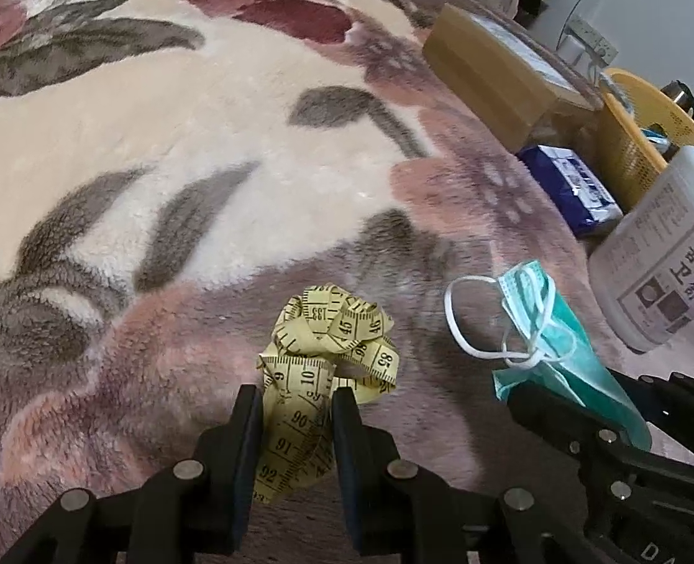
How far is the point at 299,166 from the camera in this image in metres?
0.237

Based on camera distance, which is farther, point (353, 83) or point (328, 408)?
point (353, 83)

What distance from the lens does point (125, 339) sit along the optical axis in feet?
0.525

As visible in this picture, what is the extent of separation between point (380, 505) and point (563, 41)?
1889 millimetres

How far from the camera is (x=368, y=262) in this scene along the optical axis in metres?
0.217

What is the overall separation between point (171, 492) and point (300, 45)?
1.147ft

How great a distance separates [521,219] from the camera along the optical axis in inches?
10.29

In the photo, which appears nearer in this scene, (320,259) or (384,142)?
(320,259)

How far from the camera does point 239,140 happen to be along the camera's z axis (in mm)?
233

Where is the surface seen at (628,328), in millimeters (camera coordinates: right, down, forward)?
(215, 30, 231)

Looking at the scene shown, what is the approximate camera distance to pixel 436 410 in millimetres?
184

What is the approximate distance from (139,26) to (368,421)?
0.411 metres

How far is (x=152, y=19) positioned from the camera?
296mm

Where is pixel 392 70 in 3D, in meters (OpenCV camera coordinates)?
(0.048, -0.202, 0.327)

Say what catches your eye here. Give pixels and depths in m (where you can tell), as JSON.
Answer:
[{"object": "orange basket", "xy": [632, 137]}, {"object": "crumpled yellow measuring tape", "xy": [328, 348], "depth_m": 0.121}, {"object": "floral blanket", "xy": [117, 168], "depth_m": 0.194}]

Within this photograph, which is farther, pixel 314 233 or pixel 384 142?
pixel 384 142

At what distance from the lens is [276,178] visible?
0.228m

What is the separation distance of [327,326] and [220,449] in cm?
5.5
